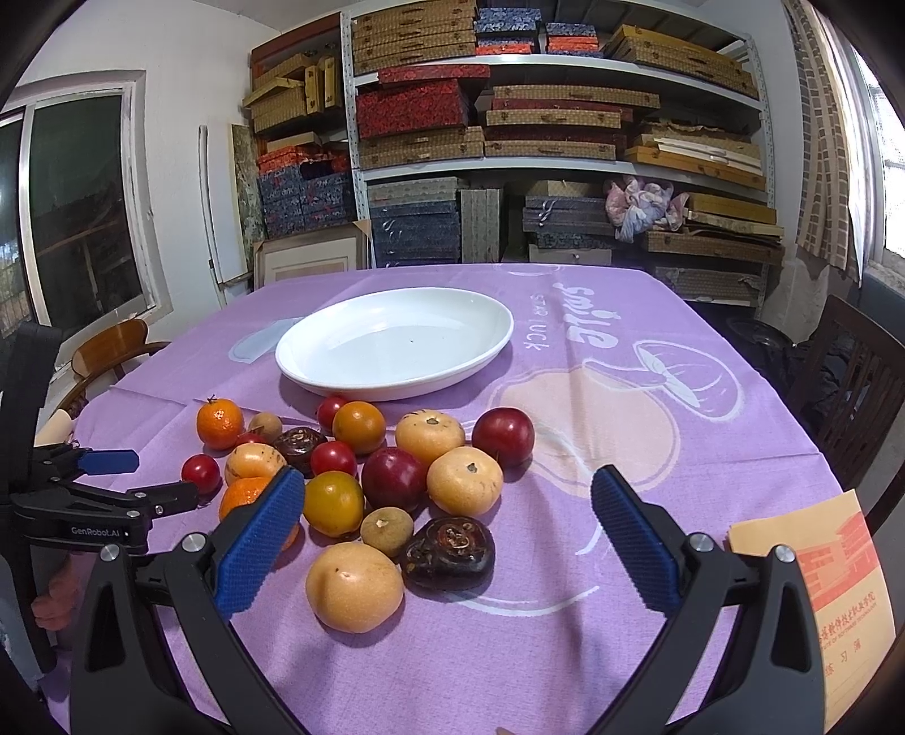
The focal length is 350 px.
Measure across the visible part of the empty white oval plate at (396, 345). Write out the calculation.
True size ≈ 23.8 cm
Edge pixels: (276, 366), (514, 322)
Size in the image = √((514 - 276)² + (366 - 322)²) = 242 px
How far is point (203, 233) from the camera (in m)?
1.220
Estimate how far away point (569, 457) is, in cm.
22.6
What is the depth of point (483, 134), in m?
1.146
